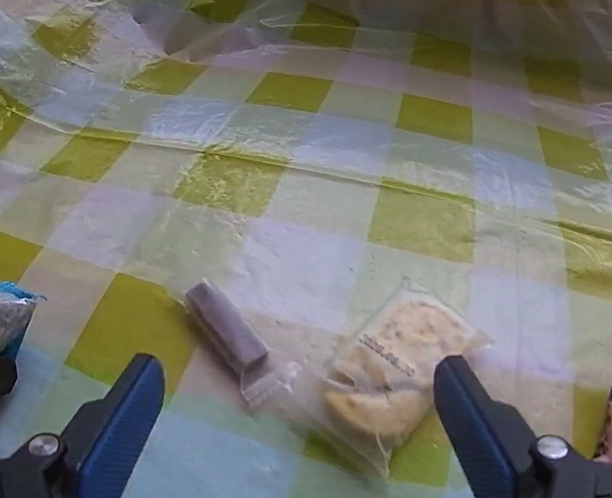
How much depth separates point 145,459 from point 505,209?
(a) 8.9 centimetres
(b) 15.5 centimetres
a
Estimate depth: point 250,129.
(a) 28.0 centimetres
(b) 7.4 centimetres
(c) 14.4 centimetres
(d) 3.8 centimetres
a
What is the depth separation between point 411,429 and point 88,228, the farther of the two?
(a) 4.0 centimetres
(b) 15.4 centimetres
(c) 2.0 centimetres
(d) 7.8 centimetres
d
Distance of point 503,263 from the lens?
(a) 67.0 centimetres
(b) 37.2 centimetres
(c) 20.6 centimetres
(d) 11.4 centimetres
c
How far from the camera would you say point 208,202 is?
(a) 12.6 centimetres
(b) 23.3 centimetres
b
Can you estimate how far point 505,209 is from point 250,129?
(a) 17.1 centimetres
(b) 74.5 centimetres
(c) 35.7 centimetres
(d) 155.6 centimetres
a
